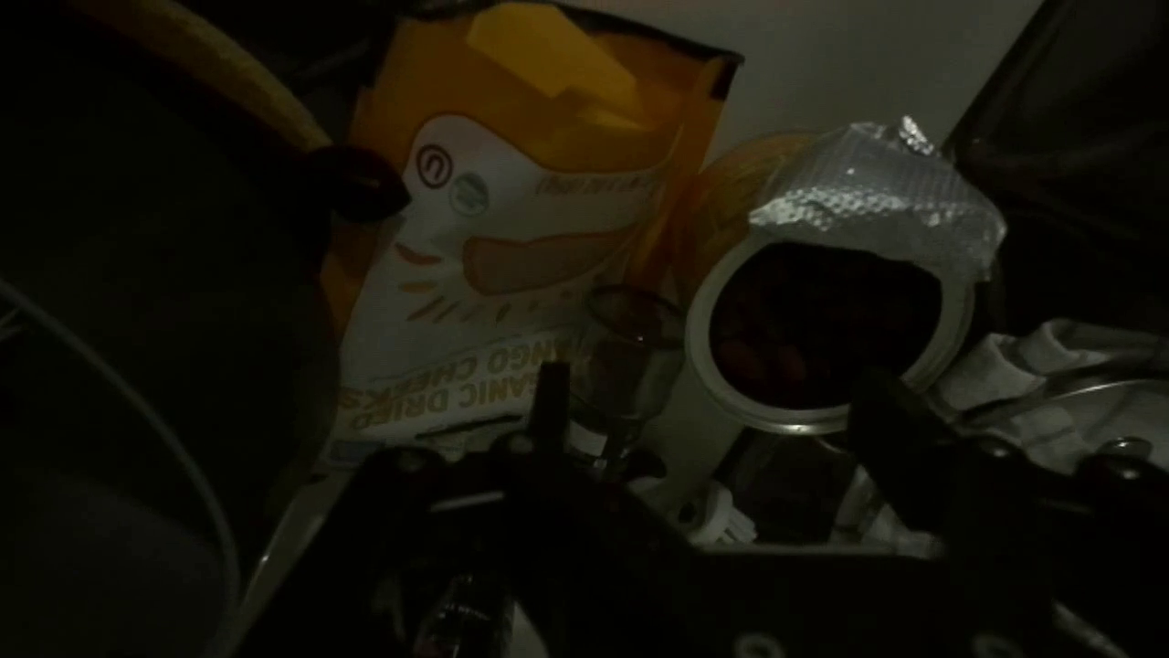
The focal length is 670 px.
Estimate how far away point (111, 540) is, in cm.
22.8
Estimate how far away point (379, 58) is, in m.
0.15
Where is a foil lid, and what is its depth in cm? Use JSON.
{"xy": [870, 195], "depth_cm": 18.0}
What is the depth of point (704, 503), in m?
0.31
